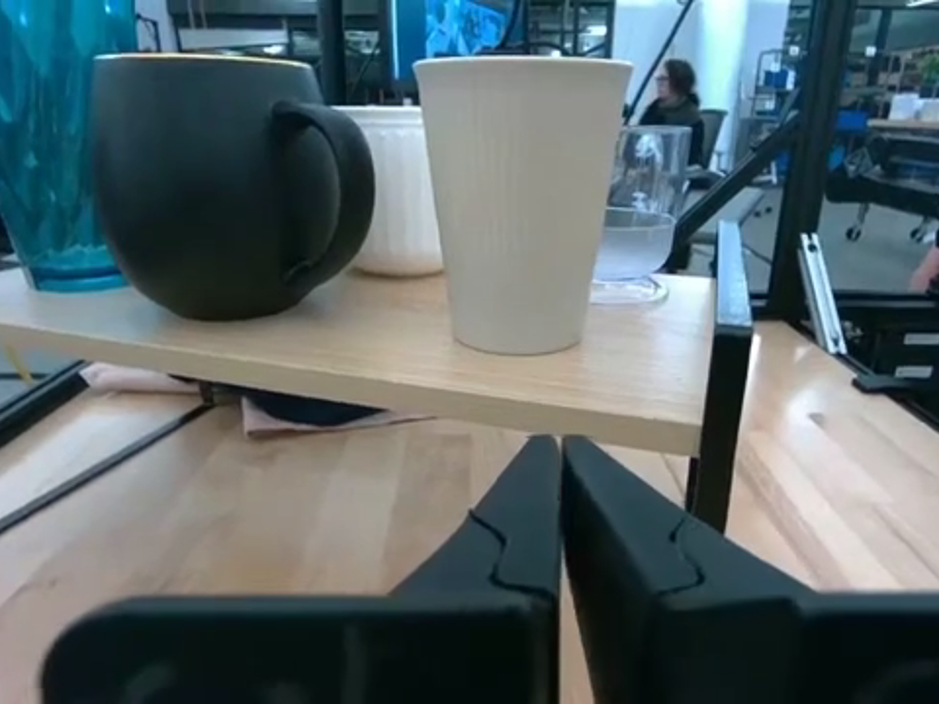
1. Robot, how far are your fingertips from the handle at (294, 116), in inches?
8 inches
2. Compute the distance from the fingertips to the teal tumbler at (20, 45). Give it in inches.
13 inches
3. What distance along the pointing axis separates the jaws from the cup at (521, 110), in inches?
5 inches
